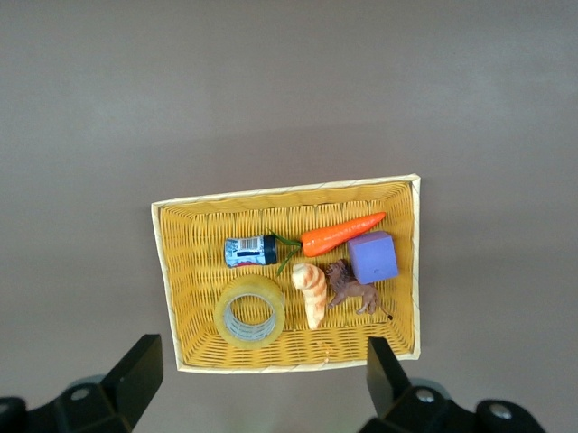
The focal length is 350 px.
how far away is the spot at (337, 274) from the camera in this shot
(in millimetres)
Answer:
555
The spot at (316, 378): less than 1000 millimeters from camera? (yes/no)
Answer:
yes
Estimate the distance that separates the spot at (471, 15) and the spot at (389, 275). (in millimetres)
Answer:
405
How far does the spot at (471, 15) lie from the point of view of this shot? (in millimetres)
Answer:
514
